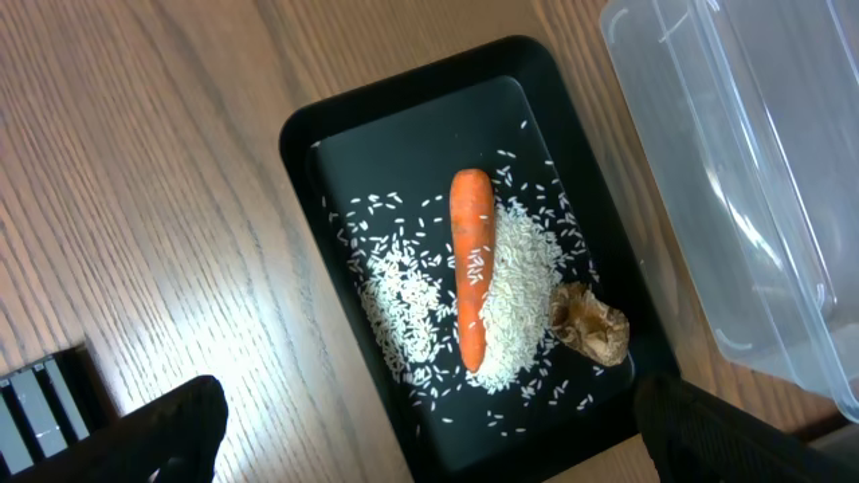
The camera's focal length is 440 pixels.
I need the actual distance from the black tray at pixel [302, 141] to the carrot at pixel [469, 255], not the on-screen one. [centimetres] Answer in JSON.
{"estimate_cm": 13.4}
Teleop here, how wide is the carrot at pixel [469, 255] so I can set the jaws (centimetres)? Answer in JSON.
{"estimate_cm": 2.4}
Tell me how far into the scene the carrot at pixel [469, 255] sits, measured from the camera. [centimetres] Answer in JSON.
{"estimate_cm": 28.7}
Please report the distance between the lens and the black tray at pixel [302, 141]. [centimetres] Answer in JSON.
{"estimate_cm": 28.9}
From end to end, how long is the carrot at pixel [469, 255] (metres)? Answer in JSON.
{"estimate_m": 0.133}
